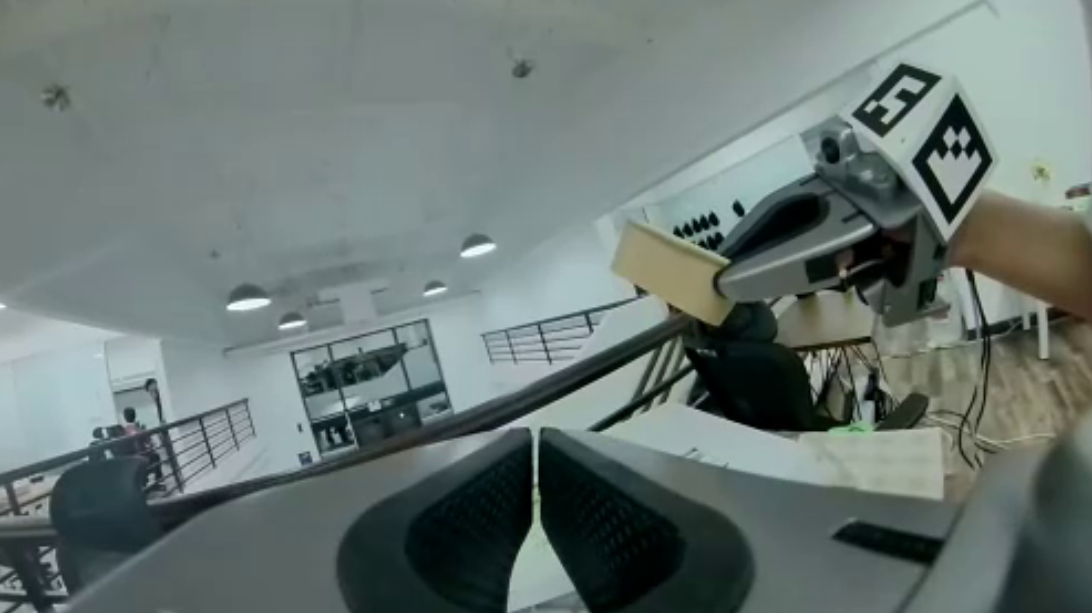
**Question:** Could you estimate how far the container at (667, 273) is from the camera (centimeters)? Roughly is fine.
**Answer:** 23 cm

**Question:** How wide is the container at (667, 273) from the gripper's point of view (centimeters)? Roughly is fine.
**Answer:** 5 cm

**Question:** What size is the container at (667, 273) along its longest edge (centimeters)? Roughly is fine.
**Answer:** 9 cm

